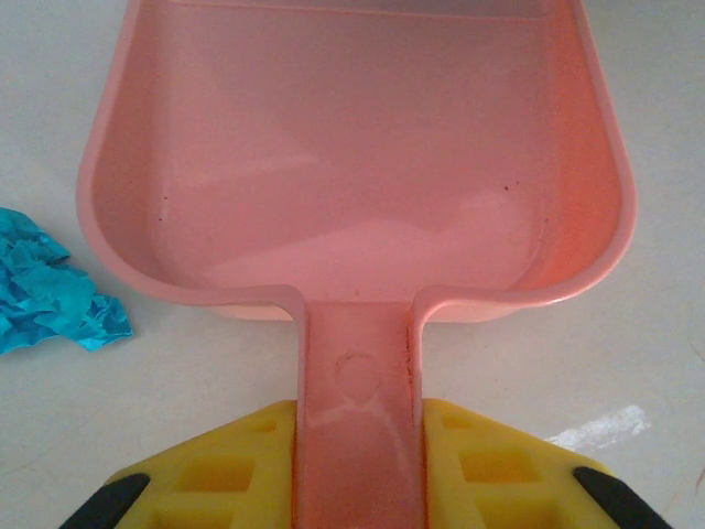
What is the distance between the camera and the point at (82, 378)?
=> Maybe 126 mm.
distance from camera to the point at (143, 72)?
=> Depth: 134 mm.
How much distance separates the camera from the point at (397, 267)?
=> 138 mm, roughly.
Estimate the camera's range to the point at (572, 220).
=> 127 mm from the camera.
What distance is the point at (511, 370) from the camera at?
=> Roughly 134 mm from the viewpoint.
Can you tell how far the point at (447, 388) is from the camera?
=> 132 mm, roughly.
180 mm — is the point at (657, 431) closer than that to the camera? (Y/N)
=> Y
